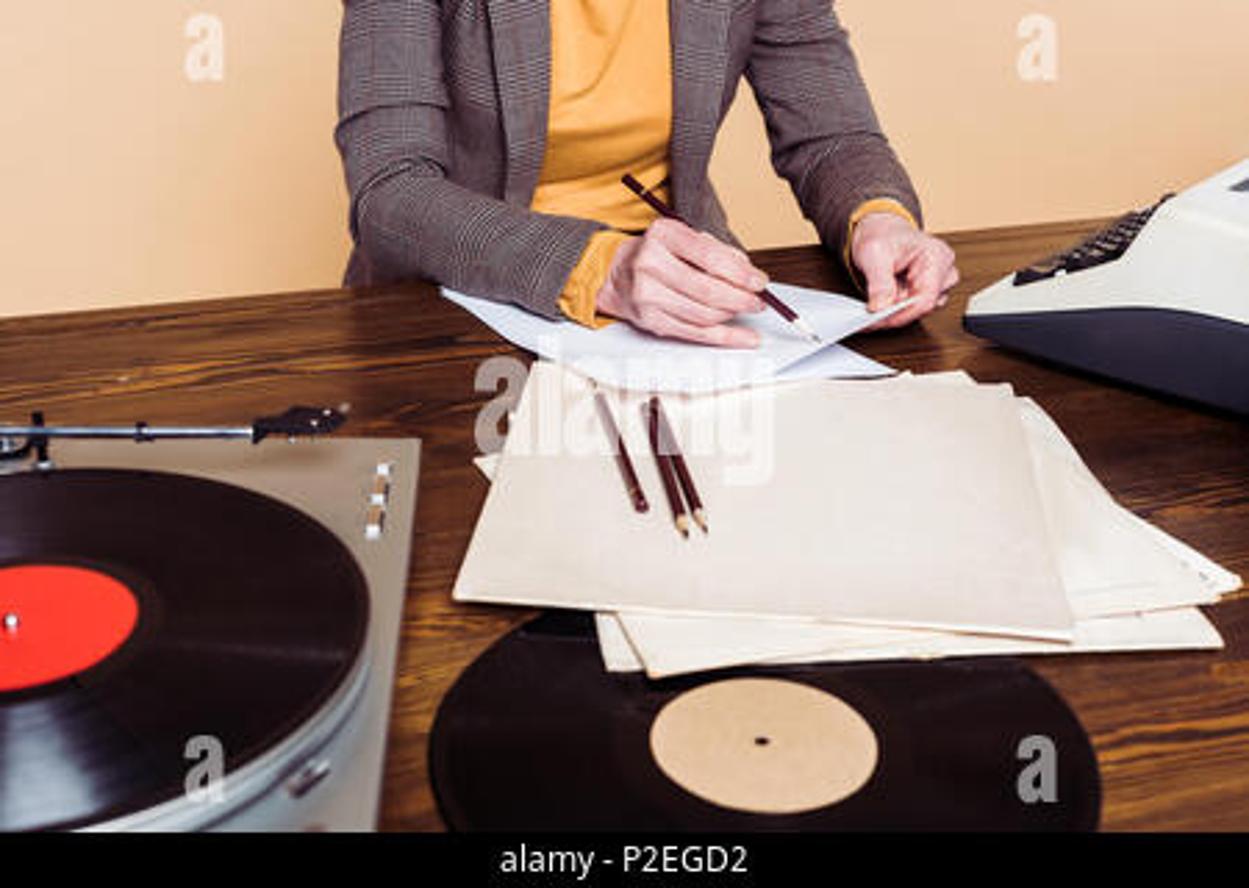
Say how far the vinyl record at (753, 745) is from the gold record label at (764, 745). (in mm)
5 mm

Let me check the distance from the paper on table at (784, 517) to the wooden pencil at (761, 295). (in mm)
339 mm

From the camera, how far is the spot at (809, 409)? (in mm)
1202 mm

